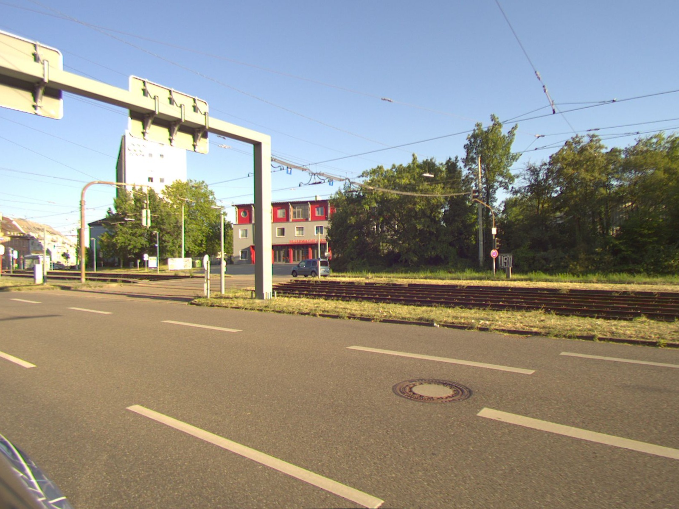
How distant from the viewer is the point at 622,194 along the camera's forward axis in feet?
129

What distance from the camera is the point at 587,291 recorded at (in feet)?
58.7

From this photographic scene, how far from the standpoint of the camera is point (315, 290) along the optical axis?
22825mm

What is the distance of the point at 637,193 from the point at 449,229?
1826 cm

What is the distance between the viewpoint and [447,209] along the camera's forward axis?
44.0 metres

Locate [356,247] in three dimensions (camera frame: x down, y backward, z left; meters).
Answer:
(-0.72, -46.30, -1.94)

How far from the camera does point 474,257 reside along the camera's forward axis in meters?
42.1

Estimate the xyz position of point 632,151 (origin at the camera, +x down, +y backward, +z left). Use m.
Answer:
(-9.47, -38.64, -27.68)

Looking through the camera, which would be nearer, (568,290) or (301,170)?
(568,290)

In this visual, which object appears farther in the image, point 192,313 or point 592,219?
point 592,219

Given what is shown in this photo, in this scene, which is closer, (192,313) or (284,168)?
(192,313)

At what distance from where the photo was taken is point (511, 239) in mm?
42016

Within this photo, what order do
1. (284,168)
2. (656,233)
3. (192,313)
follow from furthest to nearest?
(656,233) → (284,168) → (192,313)

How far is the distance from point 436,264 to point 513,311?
32755mm

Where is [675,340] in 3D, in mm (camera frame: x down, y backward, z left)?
(1441, -7045, -5803)

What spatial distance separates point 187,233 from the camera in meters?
80.0

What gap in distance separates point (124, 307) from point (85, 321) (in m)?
4.35

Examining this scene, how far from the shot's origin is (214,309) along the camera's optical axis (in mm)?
14299

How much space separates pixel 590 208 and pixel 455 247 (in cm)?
1370

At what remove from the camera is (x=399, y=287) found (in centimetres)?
2297

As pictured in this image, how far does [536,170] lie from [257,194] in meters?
30.3

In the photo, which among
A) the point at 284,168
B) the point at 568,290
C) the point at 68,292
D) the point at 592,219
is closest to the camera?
the point at 568,290

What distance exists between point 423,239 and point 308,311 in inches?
1250
